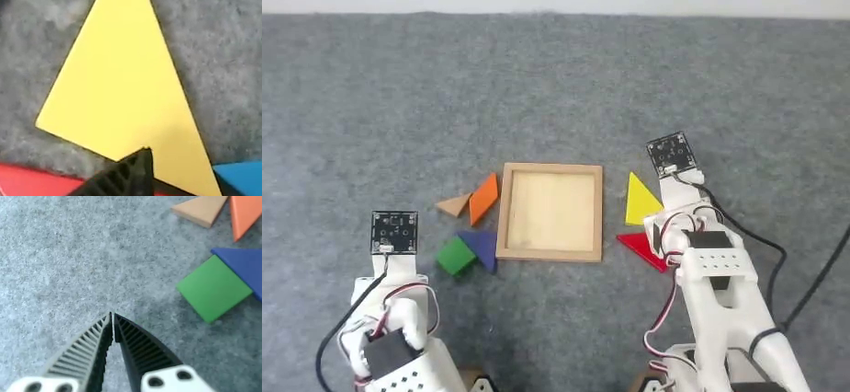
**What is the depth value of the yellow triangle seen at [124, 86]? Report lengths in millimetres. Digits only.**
143

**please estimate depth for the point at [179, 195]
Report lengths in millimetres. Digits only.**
144

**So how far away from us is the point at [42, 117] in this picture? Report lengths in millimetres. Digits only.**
143

